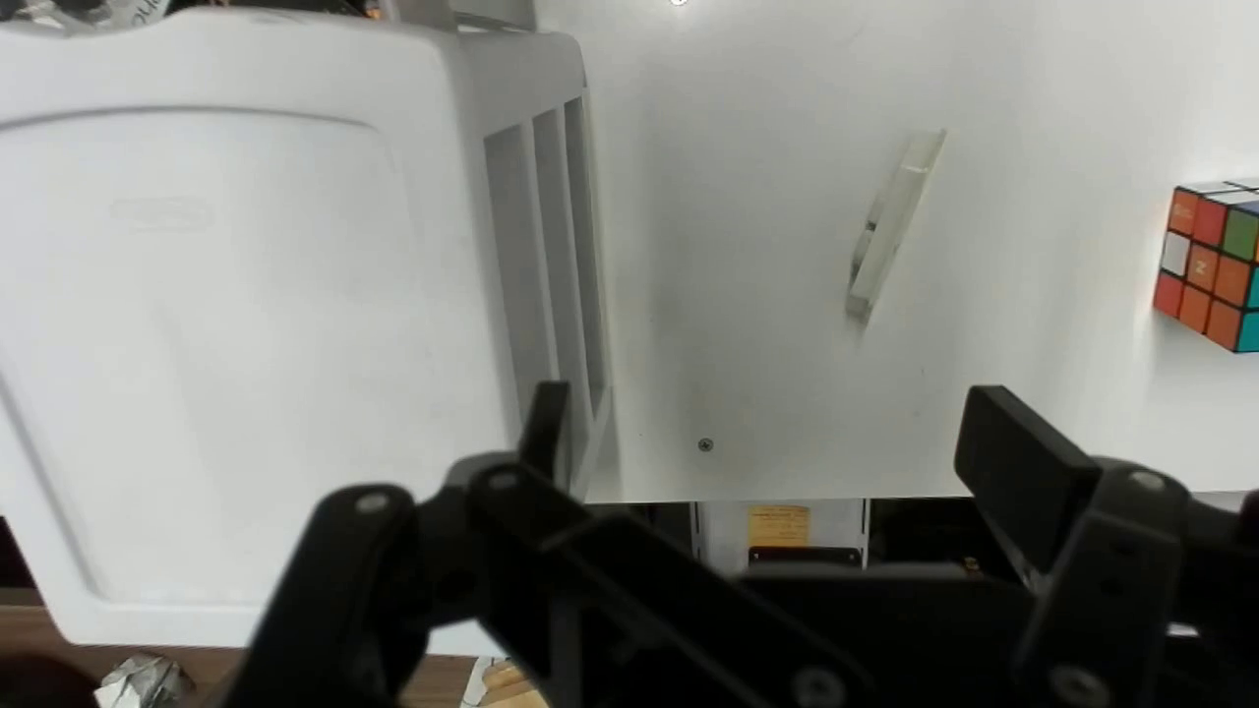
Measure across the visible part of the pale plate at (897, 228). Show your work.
True size: about 9.2 cm
Opposite edges: (847, 316), (925, 132)
Size in the image = sqrt((925 - 847)^2 + (316 - 132)^2) = 200 px
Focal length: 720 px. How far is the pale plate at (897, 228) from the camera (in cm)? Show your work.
Distance from the camera = focal length * true size / size in the image = 720 * 9.2 / 200 = 33.1 cm
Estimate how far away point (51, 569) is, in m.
0.246
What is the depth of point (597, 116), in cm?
33.4
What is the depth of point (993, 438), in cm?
14.7
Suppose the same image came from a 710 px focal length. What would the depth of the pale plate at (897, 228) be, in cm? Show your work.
Distance from the camera = focal length * true size / size in the image = 710 * 9.2 / 200 = 32.7 cm
